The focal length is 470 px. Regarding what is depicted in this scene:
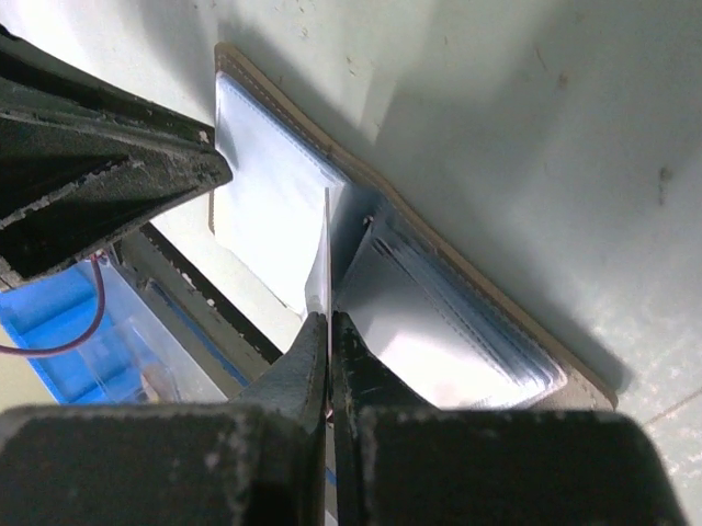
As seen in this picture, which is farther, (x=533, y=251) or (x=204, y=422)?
(x=533, y=251)

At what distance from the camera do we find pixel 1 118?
0.13 meters

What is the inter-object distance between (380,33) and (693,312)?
91 millimetres

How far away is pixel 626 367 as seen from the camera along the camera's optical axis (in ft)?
0.37

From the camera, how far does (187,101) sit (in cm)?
19.6

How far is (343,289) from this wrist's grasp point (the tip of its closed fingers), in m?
0.01

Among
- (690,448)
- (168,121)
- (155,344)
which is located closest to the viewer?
(690,448)

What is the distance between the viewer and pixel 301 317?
0.21 metres

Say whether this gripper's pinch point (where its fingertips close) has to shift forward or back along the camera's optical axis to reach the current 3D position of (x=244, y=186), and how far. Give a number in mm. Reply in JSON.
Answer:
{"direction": "forward", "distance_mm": 27}

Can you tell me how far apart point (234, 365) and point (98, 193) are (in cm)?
20.1

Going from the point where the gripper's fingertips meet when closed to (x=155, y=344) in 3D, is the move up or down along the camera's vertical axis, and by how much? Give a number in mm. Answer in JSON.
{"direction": "down", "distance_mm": 71}

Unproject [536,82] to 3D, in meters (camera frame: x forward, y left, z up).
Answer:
(0.094, -0.036, 0.035)

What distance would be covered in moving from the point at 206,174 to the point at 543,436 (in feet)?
0.51

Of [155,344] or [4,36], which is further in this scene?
[155,344]

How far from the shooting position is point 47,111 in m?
0.13

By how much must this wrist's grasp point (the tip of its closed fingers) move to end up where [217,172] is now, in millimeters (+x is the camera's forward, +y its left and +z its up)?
(19, 41, 50)

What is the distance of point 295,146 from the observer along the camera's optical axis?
0.14 m

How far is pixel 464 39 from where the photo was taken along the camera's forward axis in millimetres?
99

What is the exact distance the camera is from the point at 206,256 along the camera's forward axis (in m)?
0.27

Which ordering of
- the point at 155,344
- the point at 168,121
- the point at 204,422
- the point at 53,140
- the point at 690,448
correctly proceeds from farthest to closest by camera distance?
1. the point at 155,344
2. the point at 168,121
3. the point at 53,140
4. the point at 690,448
5. the point at 204,422

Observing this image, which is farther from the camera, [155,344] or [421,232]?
[155,344]

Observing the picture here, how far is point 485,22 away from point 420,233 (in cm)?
5.5

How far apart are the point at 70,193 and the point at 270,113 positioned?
0.07 metres

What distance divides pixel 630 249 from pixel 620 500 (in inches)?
3.11

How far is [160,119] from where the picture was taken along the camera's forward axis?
0.17 metres

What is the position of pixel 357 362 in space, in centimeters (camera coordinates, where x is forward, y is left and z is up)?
(9.9, -0.1, -2.1)

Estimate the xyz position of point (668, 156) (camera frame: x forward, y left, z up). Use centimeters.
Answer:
(8.5, -5.6, 1.9)
